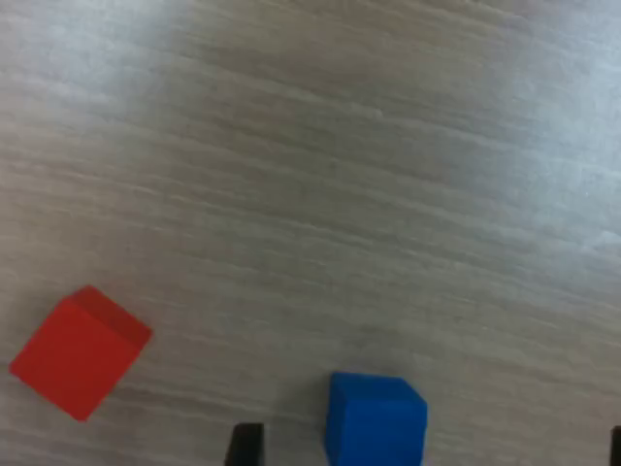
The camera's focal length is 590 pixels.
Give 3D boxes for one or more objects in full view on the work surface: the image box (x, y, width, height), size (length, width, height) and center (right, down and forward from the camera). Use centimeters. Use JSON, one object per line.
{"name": "red cube", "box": [10, 286, 141, 134], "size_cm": [2.6, 2.5, 2.6], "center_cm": [-6.5, 3.3, 17.5]}

